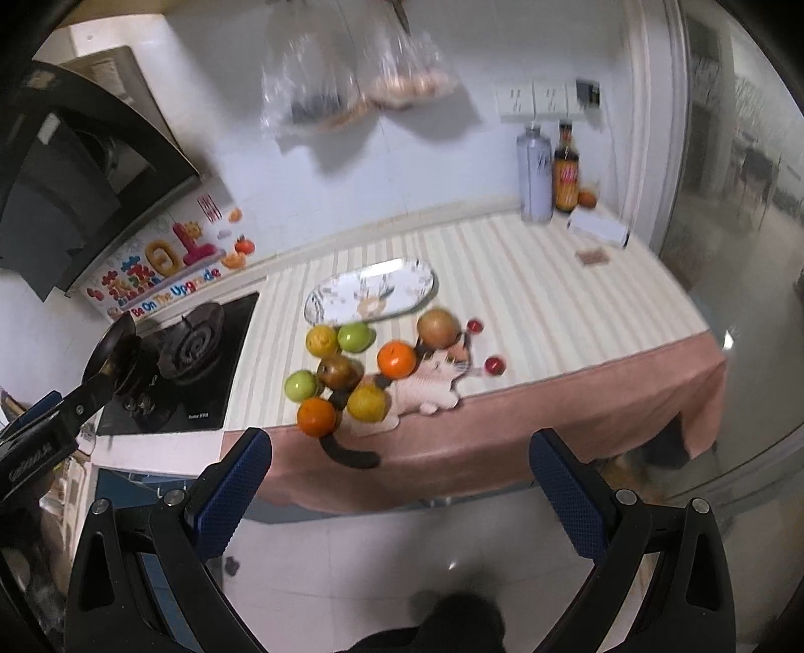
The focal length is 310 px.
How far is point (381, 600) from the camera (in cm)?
86.1
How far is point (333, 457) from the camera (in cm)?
45.4
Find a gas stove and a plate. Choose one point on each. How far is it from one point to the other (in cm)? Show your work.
Gas stove: pixel (177, 386), depth ≈ 64.8 cm
Plate: pixel (386, 289), depth ≈ 64.9 cm
Gap in the image plane ≈ 59.4 cm
Depth gap = 64.9 − 64.8 = 0.1 cm
Straight-line distance = √(gap in the image plane² + depth gap²) = √(59.4² + 0.1²) = 59.4 cm
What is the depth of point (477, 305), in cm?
56.7
